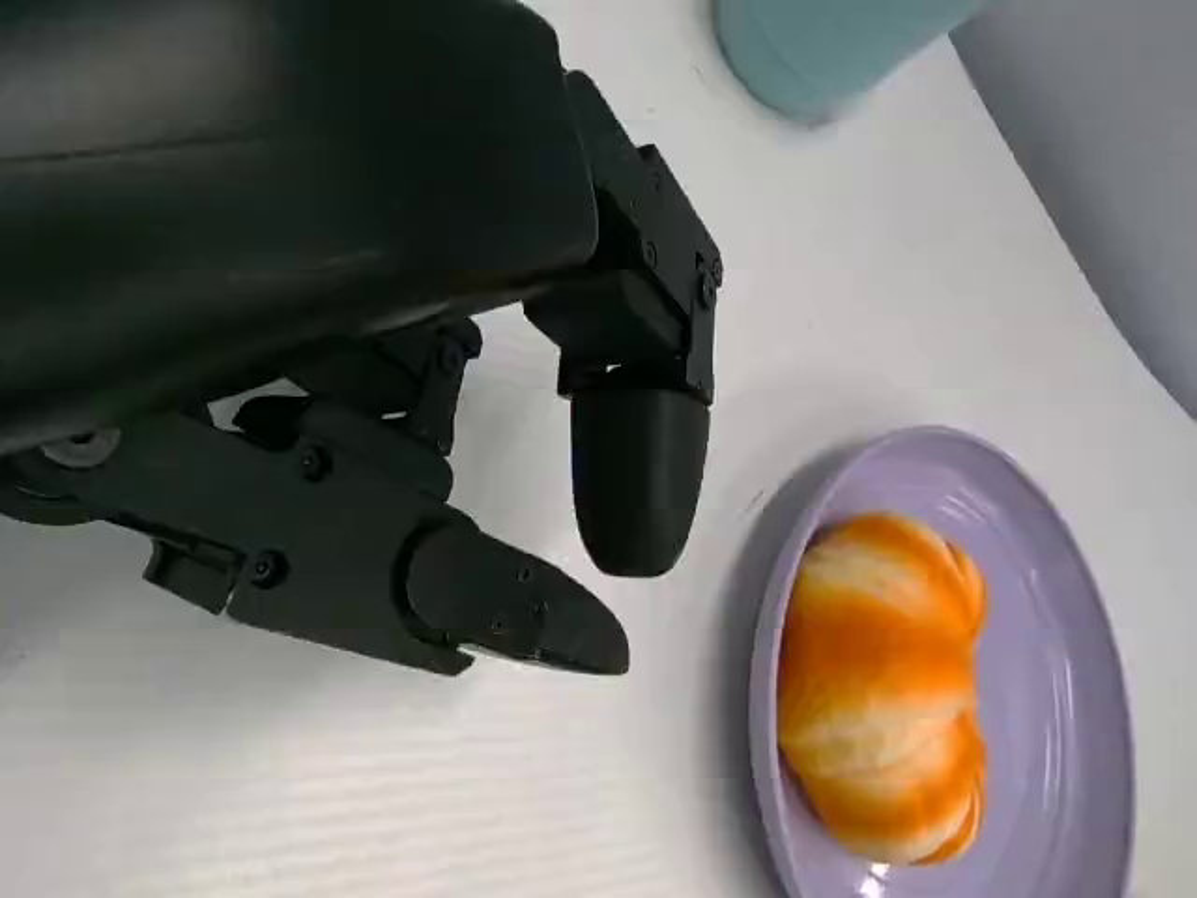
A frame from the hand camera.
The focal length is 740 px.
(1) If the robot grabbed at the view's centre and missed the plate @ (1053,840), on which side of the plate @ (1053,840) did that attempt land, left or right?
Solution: left
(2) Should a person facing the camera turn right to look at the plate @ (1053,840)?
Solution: no
